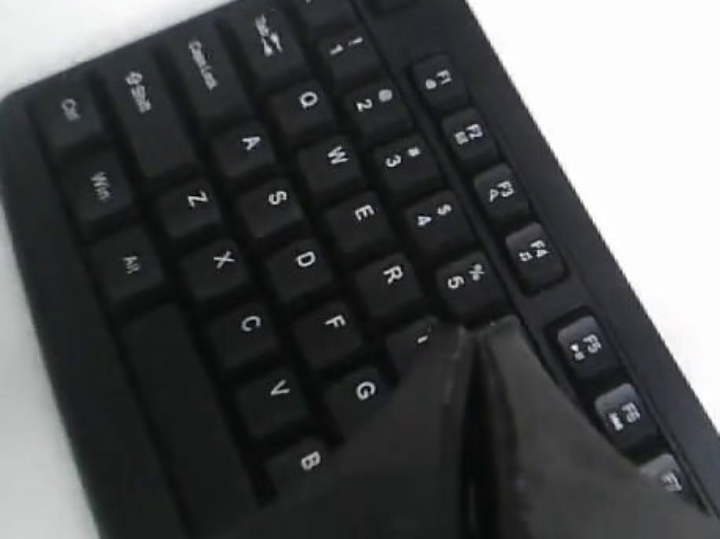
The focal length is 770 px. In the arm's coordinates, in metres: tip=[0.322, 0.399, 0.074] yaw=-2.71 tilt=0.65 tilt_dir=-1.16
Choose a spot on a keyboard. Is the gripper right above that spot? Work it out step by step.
Keyboard: pixel (310, 175)
Where the gripper would land: (456, 431)
Gap right in the image ≈ -0.041 m
Gap up in the image ≈ 0.065 m
Image right, in the arm's axes = (cos(yaw), sin(yaw)) = (cos(-2.71), sin(-2.71)) = (-0.908, -0.418)
Image up, in the arm's axes = (-sin(yaw), cos(yaw)) = (0.418, -0.908)
Move = gap right × image right + gap up × image up = -0.041 × (-0.908, -0.418) + 0.065 × (0.418, -0.908) = (0.064, -0.042) m
Target = tip + move = (0.322, 0.399) + (0.064, -0.042) = (0.386, 0.357) m
Length of the move = √(0.064² + (-0.042)²) = 0.077 m
Lined up (within 0.02 m)? 0.077 ≥ 0.02, so no
